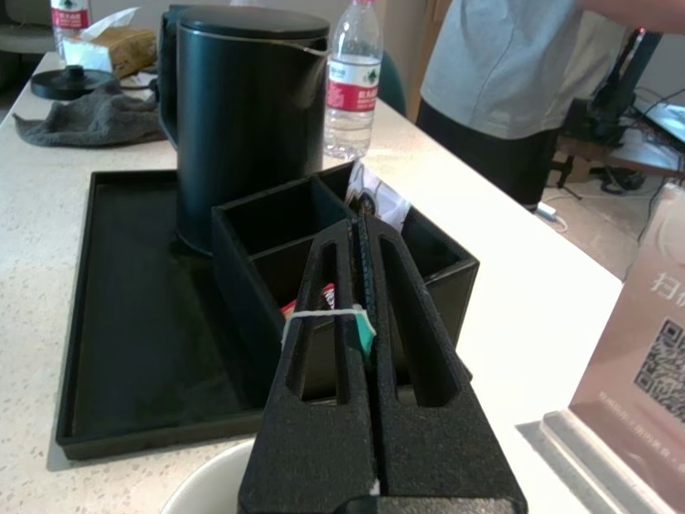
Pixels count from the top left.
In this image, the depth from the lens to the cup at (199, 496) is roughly 176mm.
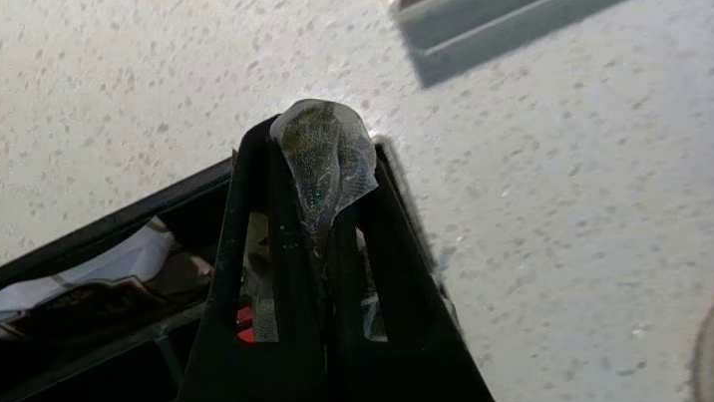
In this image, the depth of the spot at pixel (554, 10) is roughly 301mm.
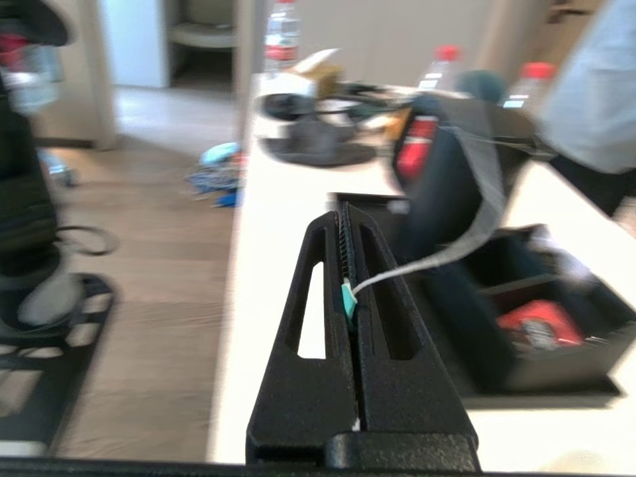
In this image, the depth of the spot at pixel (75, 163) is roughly 2467mm.
